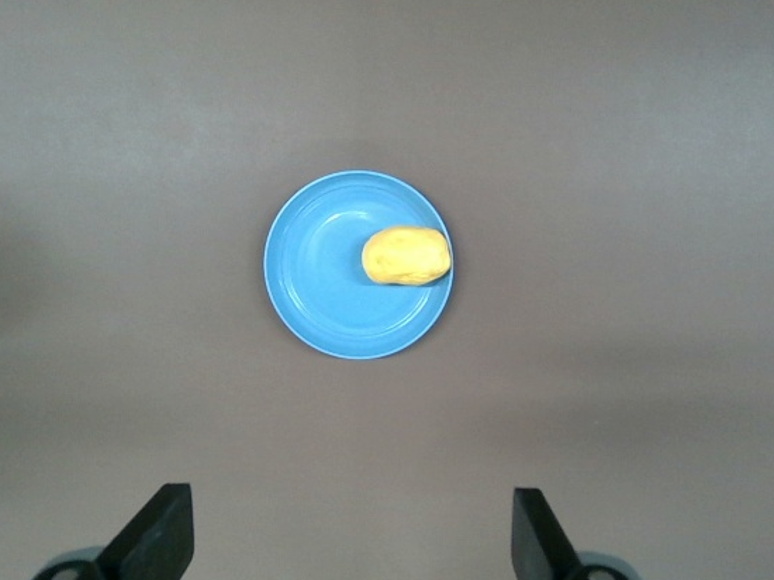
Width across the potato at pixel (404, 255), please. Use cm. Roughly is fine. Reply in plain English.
The true width of the potato at pixel (404, 255) is 6 cm.
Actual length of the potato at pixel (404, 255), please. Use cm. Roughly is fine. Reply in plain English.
Tip to tip, the potato at pixel (404, 255) measures about 9 cm.
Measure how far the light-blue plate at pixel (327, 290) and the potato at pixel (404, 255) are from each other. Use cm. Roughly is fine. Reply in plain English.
A string stretched from the light-blue plate at pixel (327, 290) to the potato at pixel (404, 255) would measure 10 cm.
